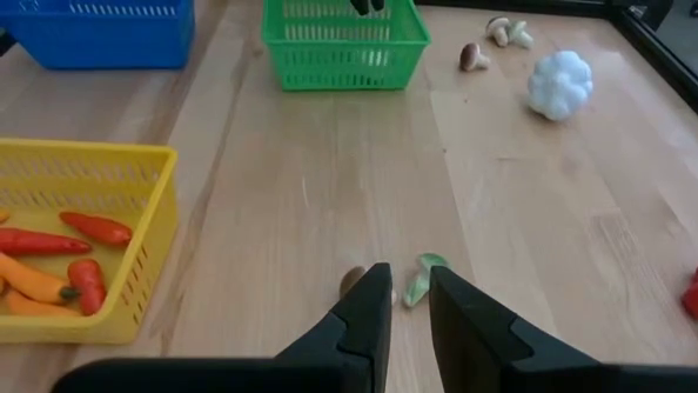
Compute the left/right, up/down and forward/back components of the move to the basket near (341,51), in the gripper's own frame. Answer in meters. Move 0.044 meters to the left, 0.073 meters up and 0.279 meters forward.
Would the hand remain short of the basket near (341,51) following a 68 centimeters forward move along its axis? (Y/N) N.
